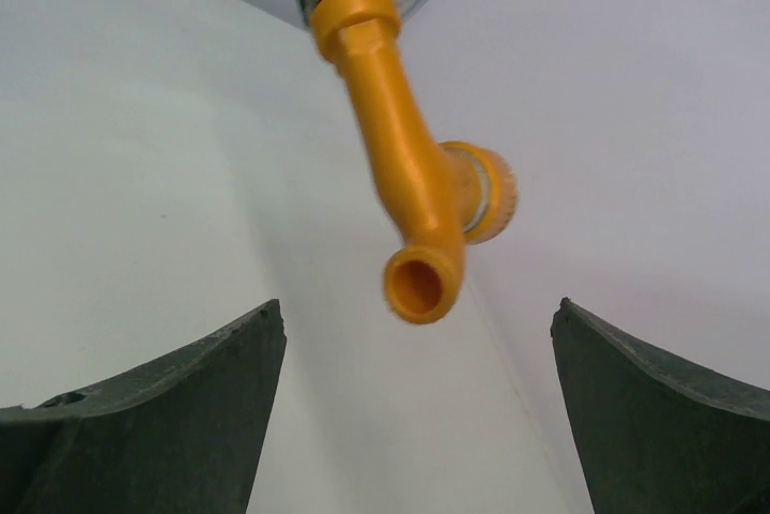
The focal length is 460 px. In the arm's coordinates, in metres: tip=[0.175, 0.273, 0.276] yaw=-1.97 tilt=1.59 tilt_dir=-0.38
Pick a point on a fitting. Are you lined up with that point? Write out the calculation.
Fitting: at (447, 192)
Going straight down, the gripper lands at: (108, 474)
Gap right in the picture ≈ -0.021 m (as if seen from straight overhead; perspective puts the point's pixel right of the landing spot)
Gap up in the picture ≈ 0.015 m
Picture right, in the arm's axes = (cos(yaw), sin(yaw)) = (cos(-1.97), sin(-1.97)) = (-0.389, -0.921)
Picture up, in the arm's axes = (-sin(yaw), cos(yaw)) = (0.921, -0.389)
Move = gap right × picture right + gap up × picture up = -0.021 × (-0.389, -0.921) + 0.015 × (0.921, -0.389) = (0.022, 0.014) m
Goal = tip + move = (0.175, 0.273) + (0.022, 0.014) = (0.197, 0.287) m
Length of the move = √(0.022² + 0.014²) = 0.026 m
Lined up (within 0.02 m)? 0.026 ≥ 0.02, so no
